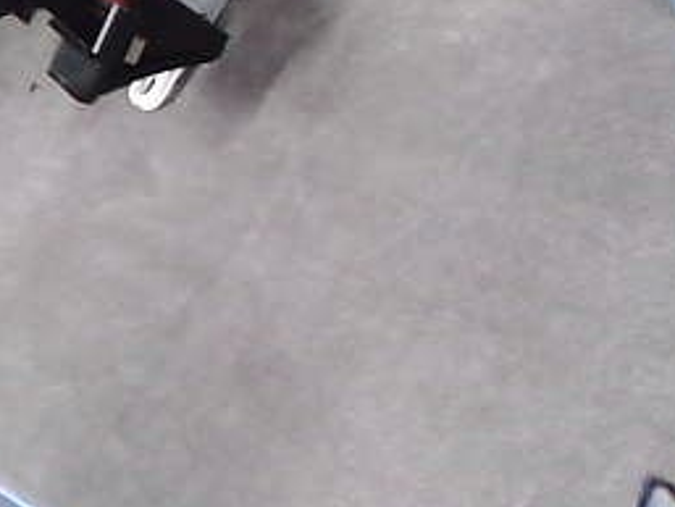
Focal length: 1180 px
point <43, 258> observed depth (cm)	47.2
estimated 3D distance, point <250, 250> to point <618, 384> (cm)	14.1
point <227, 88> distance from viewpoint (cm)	47.2
